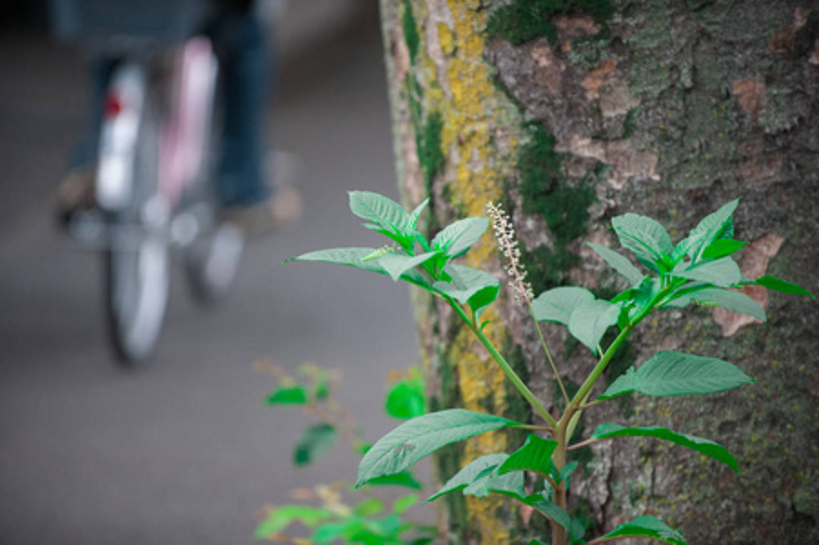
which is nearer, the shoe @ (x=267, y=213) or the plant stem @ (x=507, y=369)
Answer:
The plant stem is the nearer one.
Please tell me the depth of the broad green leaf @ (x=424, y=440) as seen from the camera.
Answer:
The broad green leaf @ (x=424, y=440) sits about 107 centimetres away.
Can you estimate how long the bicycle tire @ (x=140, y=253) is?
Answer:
Best guess, 60 centimetres.
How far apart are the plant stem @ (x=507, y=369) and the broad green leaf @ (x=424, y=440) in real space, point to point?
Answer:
Just about 9 centimetres.
